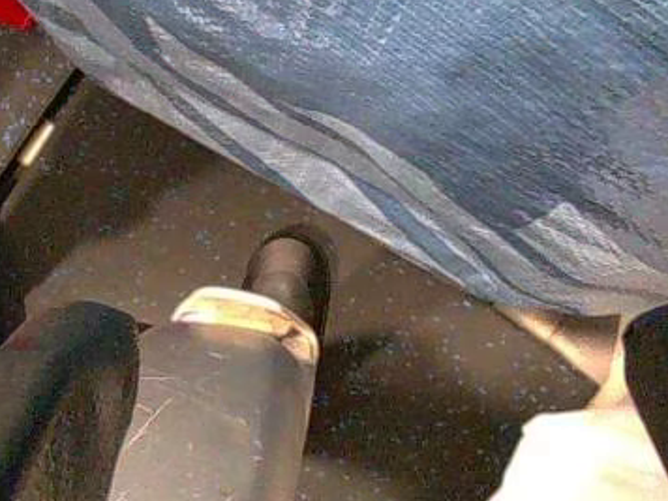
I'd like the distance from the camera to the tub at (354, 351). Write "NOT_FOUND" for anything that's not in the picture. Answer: NOT_FOUND
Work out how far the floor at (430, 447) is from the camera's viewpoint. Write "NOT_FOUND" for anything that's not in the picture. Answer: Around 0.632 m
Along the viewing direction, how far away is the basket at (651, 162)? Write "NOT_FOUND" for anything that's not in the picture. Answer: NOT_FOUND
